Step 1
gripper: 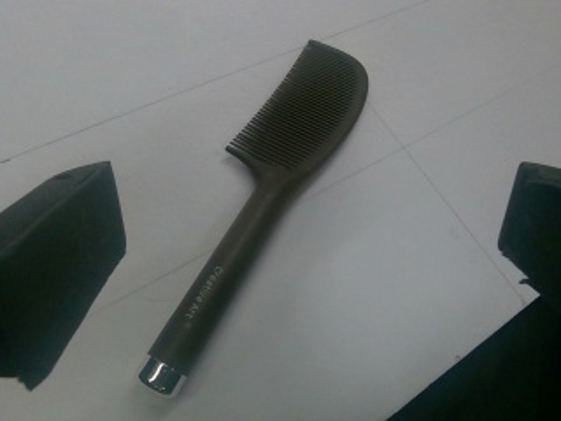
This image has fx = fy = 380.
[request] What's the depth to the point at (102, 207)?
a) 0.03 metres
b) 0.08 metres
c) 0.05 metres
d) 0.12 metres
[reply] b
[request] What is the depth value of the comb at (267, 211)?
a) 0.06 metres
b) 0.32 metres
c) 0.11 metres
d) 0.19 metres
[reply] d
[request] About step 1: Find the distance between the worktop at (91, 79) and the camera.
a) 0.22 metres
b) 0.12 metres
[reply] a
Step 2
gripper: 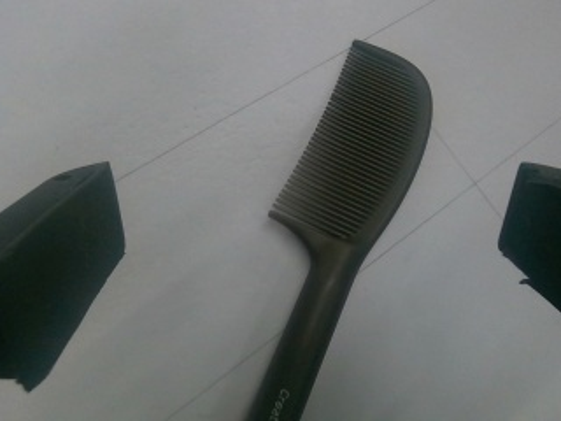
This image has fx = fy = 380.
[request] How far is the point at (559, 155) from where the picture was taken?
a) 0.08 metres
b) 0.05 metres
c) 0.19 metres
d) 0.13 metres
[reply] c
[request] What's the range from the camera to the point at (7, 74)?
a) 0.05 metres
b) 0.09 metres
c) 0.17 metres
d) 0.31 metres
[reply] c
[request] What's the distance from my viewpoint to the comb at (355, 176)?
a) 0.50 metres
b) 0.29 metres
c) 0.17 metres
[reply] c
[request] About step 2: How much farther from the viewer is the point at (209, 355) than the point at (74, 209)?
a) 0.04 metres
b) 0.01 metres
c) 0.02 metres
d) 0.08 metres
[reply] d
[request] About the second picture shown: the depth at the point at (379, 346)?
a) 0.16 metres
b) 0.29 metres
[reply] a
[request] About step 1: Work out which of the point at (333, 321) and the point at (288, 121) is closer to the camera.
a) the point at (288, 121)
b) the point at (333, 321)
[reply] b
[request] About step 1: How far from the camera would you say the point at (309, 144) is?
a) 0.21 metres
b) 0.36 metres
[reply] a
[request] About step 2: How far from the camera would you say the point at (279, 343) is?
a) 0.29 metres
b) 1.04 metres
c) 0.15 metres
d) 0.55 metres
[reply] c
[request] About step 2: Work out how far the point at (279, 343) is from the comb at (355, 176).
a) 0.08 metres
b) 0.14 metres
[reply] a
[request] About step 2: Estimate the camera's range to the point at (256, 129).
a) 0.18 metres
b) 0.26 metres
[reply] a
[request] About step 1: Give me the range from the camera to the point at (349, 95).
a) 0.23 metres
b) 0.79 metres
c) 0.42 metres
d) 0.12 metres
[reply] a
